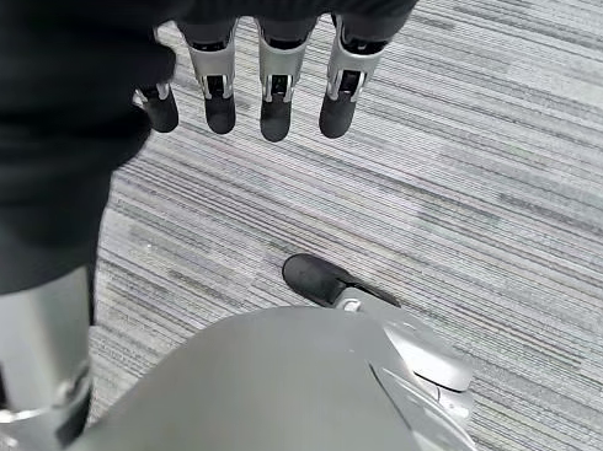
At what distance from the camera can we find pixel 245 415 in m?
0.11

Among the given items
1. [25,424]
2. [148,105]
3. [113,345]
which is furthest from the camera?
[113,345]

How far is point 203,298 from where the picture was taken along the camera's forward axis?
1.969 feet

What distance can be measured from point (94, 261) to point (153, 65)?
38mm

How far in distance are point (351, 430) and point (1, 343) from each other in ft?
0.31

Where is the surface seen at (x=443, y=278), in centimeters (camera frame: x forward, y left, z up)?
(58.7, -19.8, -7.5)

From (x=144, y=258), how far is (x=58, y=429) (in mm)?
573

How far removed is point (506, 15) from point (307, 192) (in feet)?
1.27

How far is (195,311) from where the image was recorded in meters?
0.60

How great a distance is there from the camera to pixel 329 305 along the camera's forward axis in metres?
0.57

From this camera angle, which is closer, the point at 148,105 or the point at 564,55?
the point at 148,105

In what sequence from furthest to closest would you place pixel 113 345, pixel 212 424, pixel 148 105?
pixel 113 345 → pixel 148 105 → pixel 212 424

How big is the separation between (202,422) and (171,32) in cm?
69.6

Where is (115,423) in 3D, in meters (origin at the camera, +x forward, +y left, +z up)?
(0.102, 0.051, -0.055)

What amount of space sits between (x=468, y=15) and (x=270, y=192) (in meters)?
0.39

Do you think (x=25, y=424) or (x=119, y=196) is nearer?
(x=25, y=424)

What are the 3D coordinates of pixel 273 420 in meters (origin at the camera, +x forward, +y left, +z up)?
(0.110, 0.008, -0.055)

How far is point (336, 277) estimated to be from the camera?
1.936 ft

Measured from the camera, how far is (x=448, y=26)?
617mm

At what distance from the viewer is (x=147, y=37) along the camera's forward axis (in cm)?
5.7

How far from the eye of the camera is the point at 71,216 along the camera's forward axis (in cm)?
5.8

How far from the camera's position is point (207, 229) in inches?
24.01
